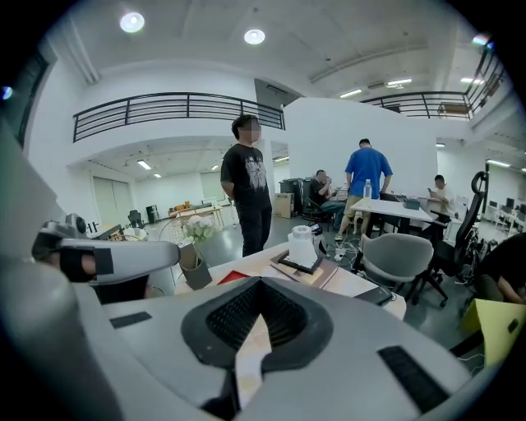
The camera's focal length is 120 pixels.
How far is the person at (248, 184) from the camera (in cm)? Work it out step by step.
Actual span ~ 38.9 cm
Edges: (223, 188), (267, 182)
Span in pixels = sqrt((267 - 223)**2 + (188 - 182)**2) = 44 px
Depth = focal length * actual span / span in pixels = 120 * 38.9 / 44 = 106.1 cm
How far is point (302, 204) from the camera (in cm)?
306.0
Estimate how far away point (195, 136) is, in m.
2.388
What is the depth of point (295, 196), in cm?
315.8
